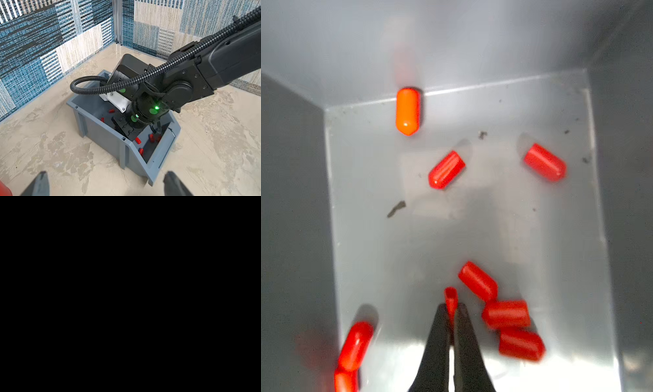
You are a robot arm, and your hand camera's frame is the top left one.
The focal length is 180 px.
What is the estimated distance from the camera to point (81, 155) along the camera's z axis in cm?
45.8

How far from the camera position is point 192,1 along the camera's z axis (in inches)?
24.17

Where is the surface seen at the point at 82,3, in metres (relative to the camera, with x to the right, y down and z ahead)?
(-0.187, -0.342, 0.635)

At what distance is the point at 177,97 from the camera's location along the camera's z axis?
282 mm

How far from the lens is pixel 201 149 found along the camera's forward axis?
1.598ft

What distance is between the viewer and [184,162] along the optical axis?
18.13 inches

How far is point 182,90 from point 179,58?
0.145 ft

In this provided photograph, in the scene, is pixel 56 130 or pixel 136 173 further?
pixel 56 130

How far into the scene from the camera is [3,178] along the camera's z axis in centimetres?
40.6

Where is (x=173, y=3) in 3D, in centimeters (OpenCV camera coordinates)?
(15.5, -33.2, 65.2)

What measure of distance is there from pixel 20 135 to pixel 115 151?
0.947 feet

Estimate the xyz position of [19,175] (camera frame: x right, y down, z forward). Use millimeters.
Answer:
(-272, 177, 413)

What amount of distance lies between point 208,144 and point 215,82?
28.2 cm

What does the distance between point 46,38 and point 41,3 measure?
0.352ft

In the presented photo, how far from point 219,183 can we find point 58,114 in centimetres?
45.4

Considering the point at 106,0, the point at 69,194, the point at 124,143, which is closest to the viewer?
the point at 124,143

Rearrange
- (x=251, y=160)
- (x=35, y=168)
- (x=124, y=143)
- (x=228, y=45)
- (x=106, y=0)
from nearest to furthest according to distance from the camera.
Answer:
(x=228, y=45), (x=124, y=143), (x=35, y=168), (x=251, y=160), (x=106, y=0)

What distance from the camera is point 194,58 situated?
10.06 inches

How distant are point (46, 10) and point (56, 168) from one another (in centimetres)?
44.6

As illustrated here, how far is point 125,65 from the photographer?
1.013 ft

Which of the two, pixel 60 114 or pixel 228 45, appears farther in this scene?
pixel 60 114

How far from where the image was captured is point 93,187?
0.408 m

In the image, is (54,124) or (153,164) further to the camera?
(54,124)
